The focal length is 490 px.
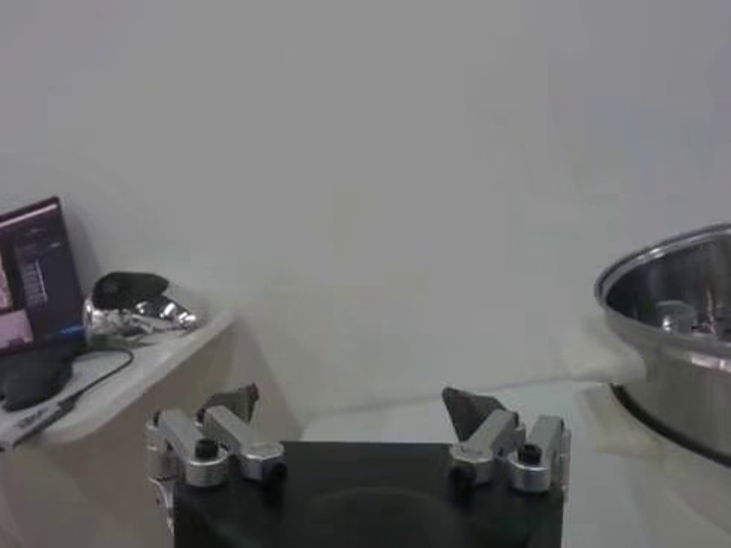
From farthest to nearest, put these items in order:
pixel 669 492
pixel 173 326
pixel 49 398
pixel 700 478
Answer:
pixel 173 326, pixel 49 398, pixel 669 492, pixel 700 478

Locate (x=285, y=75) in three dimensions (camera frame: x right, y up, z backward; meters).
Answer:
(-0.117, 0.287, -0.702)

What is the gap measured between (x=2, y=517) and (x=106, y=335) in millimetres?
582

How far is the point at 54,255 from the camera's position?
2.660ft

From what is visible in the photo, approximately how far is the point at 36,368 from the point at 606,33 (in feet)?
2.756

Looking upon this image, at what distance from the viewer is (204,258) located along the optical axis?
785 millimetres

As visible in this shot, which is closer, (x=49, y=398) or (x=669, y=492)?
(x=669, y=492)

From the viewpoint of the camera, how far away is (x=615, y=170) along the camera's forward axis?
0.642 metres

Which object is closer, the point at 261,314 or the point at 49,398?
the point at 49,398

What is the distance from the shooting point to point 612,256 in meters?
0.666

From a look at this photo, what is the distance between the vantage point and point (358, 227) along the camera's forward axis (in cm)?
72.5

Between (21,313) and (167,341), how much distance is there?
370mm

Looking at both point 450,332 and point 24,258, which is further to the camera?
point 24,258

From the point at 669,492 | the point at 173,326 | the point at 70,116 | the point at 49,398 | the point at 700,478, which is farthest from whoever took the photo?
the point at 70,116

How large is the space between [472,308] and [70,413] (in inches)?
20.63

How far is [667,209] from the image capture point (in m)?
0.639

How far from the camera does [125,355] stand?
0.684m

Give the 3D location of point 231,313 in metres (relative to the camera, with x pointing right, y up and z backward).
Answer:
(-0.221, -0.065, -0.793)

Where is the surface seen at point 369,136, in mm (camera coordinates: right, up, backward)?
(5, 195, -696)

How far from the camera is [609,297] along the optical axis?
0.392 metres

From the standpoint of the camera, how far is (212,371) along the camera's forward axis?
825mm

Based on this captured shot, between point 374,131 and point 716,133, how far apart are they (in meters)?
0.418

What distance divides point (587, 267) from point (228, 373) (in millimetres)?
578
